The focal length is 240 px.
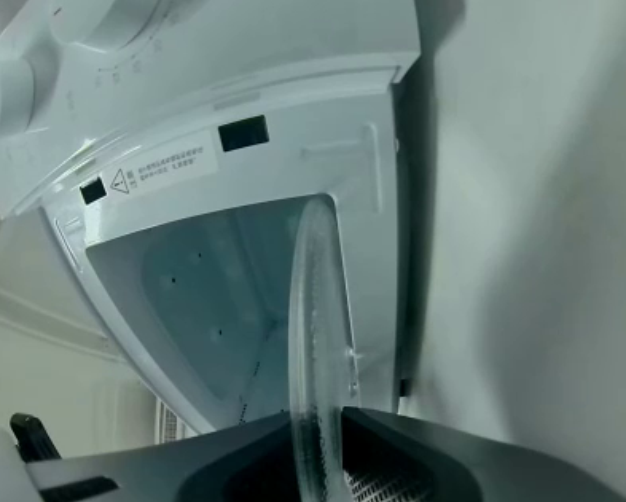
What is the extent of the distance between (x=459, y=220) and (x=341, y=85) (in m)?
0.070

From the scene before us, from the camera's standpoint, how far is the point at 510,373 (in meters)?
0.050

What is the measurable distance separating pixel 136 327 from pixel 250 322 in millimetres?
253

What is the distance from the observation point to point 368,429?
0.073 metres

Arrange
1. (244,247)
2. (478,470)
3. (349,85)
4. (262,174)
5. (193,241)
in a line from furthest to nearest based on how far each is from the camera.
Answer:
(244,247), (193,241), (262,174), (349,85), (478,470)

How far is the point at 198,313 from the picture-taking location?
0.289 meters

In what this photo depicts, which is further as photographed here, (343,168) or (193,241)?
(193,241)

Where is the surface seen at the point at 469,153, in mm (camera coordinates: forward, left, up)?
(71, -51, 35)

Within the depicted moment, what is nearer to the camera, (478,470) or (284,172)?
(478,470)

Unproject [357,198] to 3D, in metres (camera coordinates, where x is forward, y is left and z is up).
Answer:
(0.109, -0.020, 0.024)

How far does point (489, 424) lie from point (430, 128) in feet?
0.407

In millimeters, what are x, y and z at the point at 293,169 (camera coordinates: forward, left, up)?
(106, 9, 36)

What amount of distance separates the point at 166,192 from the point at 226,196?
0.034 meters

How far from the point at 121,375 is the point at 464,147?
322.2 cm

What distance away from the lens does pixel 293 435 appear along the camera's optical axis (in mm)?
71

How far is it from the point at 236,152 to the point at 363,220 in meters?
0.065

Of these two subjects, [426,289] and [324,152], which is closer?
[324,152]

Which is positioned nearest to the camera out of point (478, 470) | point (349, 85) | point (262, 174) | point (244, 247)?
point (478, 470)

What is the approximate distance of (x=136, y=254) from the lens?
0.185m

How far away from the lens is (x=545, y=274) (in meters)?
0.039

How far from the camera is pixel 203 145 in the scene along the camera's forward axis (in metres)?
0.105

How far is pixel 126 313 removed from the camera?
16.2cm

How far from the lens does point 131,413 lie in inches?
77.08
